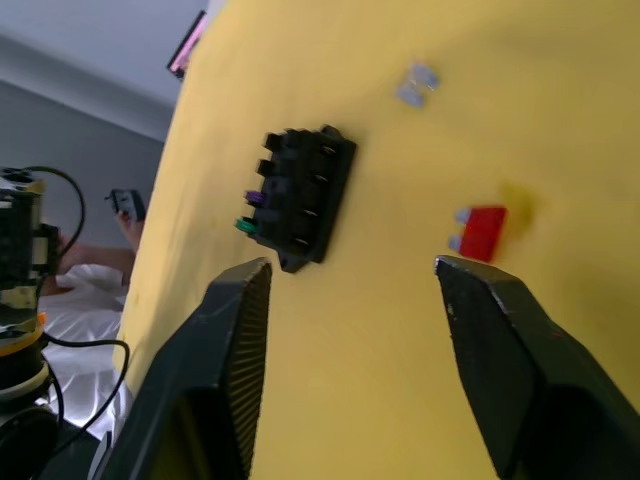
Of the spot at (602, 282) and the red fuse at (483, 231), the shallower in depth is the spot at (602, 282).
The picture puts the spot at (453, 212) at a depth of 13.5cm.
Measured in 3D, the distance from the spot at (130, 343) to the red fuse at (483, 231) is 54.1cm.
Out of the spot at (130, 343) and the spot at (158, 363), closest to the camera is the spot at (158, 363).
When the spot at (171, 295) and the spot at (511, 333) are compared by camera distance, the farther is the spot at (171, 295).
